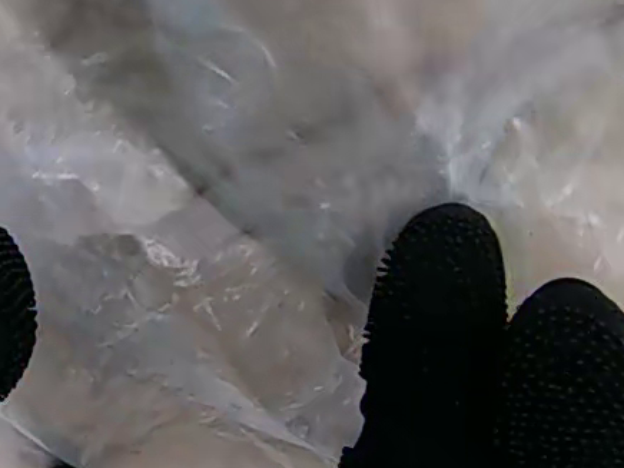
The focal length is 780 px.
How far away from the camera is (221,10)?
0.098 metres

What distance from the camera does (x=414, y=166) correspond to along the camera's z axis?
11.5 cm

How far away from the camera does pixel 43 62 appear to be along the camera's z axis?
0.102 metres

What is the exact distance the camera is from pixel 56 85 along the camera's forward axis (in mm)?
104

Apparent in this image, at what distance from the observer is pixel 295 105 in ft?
0.354

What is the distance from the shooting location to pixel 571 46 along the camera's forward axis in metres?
0.104

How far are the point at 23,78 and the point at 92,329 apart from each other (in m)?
0.051

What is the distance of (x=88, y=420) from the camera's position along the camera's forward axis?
155mm

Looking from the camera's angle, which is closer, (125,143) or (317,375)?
(125,143)

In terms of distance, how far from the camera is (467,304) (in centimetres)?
11.7

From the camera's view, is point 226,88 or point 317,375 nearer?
point 226,88

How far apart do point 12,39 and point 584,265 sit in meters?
0.091

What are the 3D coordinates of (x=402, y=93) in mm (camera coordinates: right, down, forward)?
(11, -18, 107)

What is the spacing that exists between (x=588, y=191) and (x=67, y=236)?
0.077 m

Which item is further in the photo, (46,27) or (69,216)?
(69,216)

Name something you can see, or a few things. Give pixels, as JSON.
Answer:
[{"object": "film", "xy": [195, 110]}]

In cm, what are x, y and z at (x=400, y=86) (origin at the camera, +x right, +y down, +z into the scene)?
(1.1, -1.9, 10.7)

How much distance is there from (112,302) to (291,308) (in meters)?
0.031
